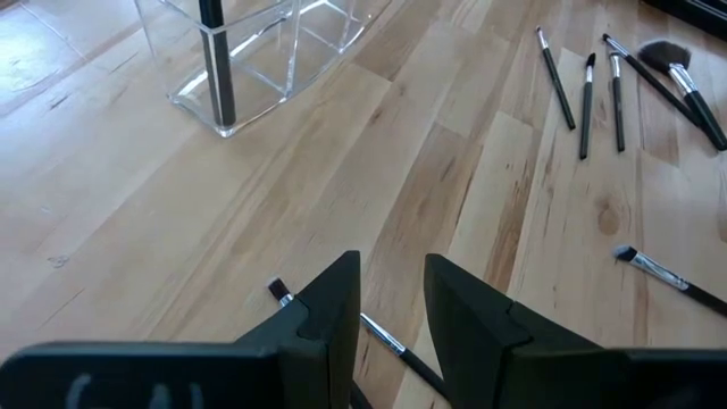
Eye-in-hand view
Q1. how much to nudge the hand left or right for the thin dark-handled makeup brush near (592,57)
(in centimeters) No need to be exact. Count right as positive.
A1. 23

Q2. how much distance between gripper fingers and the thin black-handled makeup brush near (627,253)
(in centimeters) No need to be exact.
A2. 23

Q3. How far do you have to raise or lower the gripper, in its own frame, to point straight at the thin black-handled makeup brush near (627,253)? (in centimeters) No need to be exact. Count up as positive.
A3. -6

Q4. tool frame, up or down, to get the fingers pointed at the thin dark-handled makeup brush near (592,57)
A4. up

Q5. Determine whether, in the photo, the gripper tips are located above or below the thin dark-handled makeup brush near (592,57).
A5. below

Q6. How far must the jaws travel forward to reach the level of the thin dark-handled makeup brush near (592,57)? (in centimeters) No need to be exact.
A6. 32

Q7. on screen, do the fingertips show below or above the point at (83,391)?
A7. above

